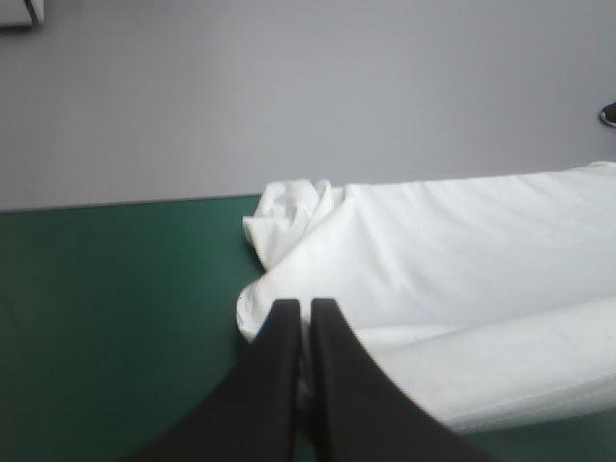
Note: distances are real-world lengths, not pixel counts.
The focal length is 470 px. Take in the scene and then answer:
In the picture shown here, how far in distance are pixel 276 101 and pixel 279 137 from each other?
6.4 cm

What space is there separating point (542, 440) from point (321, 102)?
45.7 centimetres

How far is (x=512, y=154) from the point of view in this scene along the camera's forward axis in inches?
25.10

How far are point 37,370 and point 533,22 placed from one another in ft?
2.857

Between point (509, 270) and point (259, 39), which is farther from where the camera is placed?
point (259, 39)

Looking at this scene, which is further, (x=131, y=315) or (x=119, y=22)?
(x=119, y=22)

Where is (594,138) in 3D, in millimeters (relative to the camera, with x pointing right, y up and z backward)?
(407, 97, -675)

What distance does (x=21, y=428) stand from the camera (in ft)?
1.272

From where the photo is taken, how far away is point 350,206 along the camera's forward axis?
1.766ft

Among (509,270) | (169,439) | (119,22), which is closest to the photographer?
(169,439)

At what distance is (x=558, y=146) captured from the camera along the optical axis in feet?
2.153

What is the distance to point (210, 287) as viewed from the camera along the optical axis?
481 mm

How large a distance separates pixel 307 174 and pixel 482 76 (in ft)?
1.120

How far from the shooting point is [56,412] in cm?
39.9

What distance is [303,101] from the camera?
649 millimetres

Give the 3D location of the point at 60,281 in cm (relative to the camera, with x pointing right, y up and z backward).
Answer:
(-23.7, -7.2, -46.7)

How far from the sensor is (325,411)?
0.075 m

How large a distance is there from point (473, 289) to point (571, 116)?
35.8cm

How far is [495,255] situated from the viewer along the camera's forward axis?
52.9 centimetres

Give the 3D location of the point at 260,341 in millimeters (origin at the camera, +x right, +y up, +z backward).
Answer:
(-9, -26, -94)

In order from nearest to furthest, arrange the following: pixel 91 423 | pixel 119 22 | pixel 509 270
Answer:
pixel 91 423, pixel 509 270, pixel 119 22

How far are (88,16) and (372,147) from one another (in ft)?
1.484
